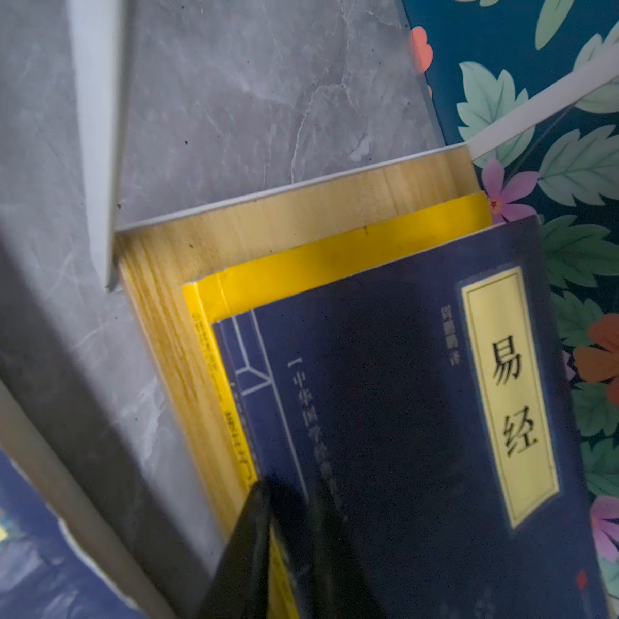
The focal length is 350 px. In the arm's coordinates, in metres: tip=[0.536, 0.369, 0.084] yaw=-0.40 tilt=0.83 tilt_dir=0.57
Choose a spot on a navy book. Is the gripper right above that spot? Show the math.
Navy book: pixel (413, 401)
Going straight down, the gripper lands at: (283, 497)
Offset right in the picture ~ 0.045 m
Offset up in the picture ~ 0.022 m
Picture right, in the arm's axes = (cos(yaw), sin(yaw)) = (cos(-0.40), sin(-0.40)) = (0.921, -0.389)
Picture up, in the arm's axes = (-sin(yaw), cos(yaw)) = (0.389, 0.921)
Move = offset right * picture right + offset up * picture up = 0.045 * (0.921, -0.389) + 0.022 * (0.389, 0.921) = (0.050, 0.003) m
New position = tip + move = (0.536, 0.369) + (0.050, 0.003) = (0.586, 0.372) m
Distance to move = sqrt(0.050**2 + 0.003**2) = 0.050 m
Lined up (within 0.02 m)? 0.050 >= 0.02, so no
